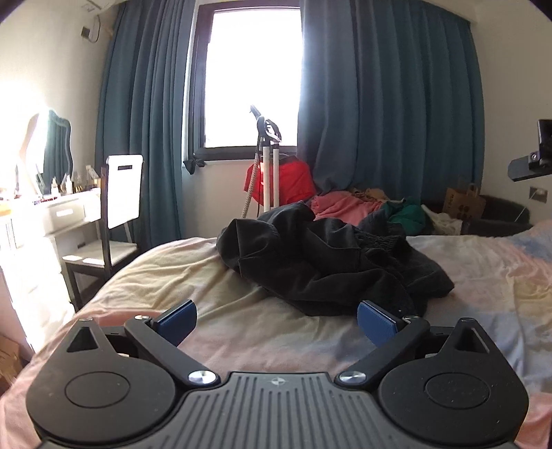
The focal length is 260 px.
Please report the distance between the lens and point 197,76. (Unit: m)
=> 1.60
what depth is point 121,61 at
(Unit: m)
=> 1.36
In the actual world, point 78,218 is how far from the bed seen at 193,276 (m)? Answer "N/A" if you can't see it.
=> 1.06
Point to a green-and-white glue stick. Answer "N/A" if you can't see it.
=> N/A
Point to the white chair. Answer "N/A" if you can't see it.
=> 117,207
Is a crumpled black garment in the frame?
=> Yes
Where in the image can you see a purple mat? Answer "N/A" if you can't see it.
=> N/A
